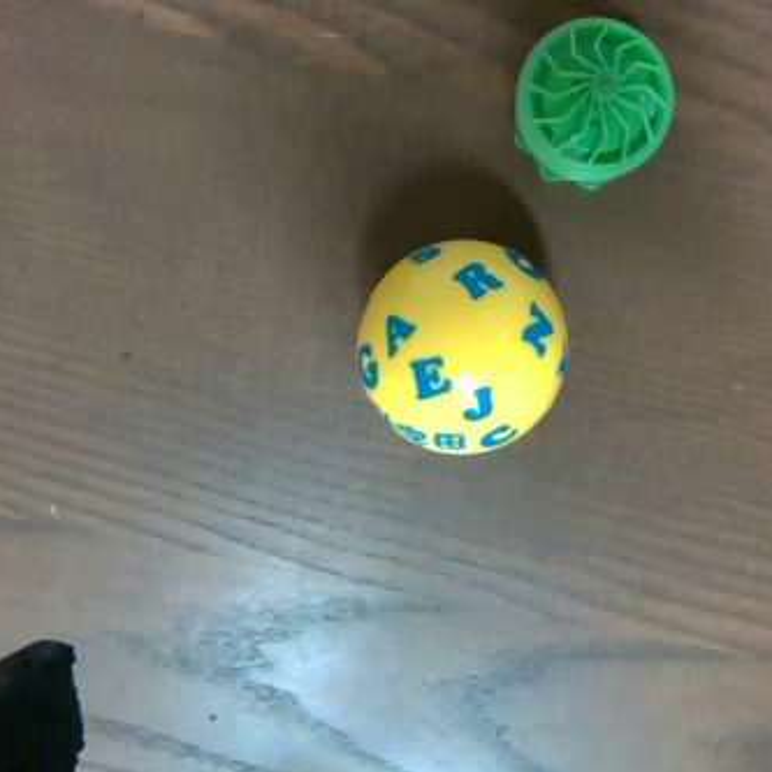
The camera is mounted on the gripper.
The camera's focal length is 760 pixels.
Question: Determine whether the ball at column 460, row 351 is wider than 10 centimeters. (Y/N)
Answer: N

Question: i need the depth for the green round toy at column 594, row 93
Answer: Roughly 24.2 centimeters.

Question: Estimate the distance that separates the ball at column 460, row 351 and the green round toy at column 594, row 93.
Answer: 10.3 centimeters

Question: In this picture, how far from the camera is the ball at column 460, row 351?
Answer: I'd say 20.8 centimeters.

